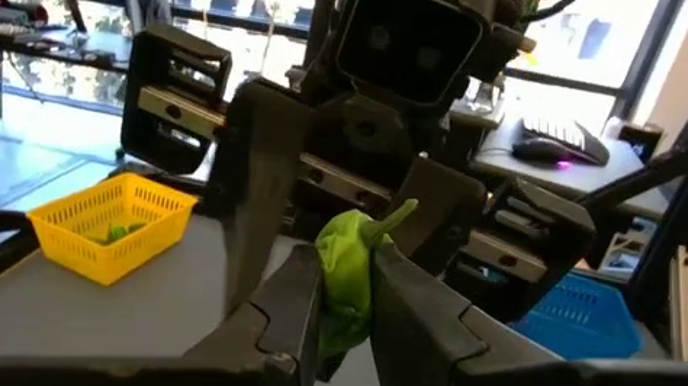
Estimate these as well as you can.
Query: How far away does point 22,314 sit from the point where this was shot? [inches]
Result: Approx. 16 inches
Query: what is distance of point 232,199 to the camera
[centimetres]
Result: Approx. 17 centimetres
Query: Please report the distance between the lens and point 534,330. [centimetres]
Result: Approx. 50 centimetres
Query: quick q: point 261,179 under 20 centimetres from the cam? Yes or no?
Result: Yes
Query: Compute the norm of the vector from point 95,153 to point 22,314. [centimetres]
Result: Approx. 256 centimetres
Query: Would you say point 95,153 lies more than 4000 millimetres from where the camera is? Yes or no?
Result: No
